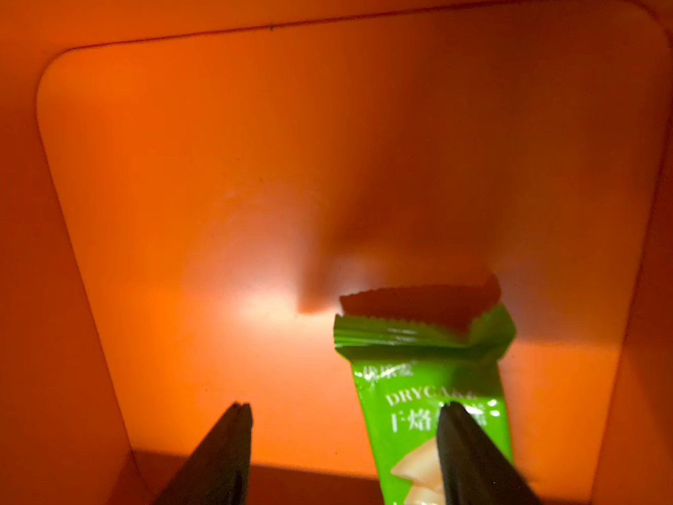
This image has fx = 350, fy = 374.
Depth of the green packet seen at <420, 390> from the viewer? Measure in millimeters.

Roughly 110 mm.

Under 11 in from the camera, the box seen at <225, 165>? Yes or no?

Yes.

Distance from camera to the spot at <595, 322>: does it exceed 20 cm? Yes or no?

No.

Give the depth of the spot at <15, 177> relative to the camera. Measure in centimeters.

Roughly 10.5 cm.

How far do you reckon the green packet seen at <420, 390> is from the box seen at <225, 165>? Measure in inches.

Roughly 3.5 in.

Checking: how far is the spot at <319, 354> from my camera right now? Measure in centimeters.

Roughly 12.7 cm.

